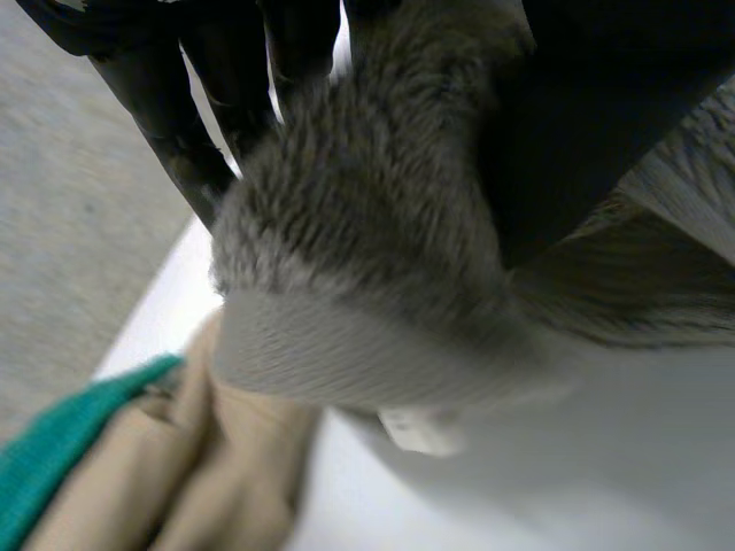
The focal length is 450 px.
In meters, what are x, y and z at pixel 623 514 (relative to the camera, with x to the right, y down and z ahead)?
(0.057, 0.053, 0.100)

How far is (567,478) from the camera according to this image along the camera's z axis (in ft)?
0.36

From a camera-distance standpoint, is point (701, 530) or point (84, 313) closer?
point (701, 530)

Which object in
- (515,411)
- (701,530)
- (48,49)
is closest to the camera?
(701,530)

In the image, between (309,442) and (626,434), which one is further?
(309,442)

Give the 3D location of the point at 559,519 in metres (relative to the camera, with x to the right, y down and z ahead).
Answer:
(0.046, 0.058, 0.107)

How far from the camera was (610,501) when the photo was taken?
4.03 inches

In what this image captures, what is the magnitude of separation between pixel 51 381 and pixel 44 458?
419 mm

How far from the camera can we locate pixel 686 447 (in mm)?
99

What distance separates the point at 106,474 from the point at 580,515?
0.14 metres

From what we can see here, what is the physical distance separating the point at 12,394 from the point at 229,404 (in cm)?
46.7

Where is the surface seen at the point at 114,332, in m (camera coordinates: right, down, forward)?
(-0.299, 0.062, 0.526)

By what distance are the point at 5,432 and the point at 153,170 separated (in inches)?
13.27

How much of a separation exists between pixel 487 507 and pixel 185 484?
103 millimetres

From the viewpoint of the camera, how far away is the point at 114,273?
506mm

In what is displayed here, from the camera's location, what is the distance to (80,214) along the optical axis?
46.9cm

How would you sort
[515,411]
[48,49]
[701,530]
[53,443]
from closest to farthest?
[701,530], [515,411], [53,443], [48,49]

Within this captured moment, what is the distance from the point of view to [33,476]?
16.2cm

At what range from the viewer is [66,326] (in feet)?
1.64

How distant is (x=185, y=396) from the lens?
0.18 metres

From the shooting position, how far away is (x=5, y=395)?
1.602 feet

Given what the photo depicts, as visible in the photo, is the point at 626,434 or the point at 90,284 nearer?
the point at 626,434

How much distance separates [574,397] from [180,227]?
495 mm
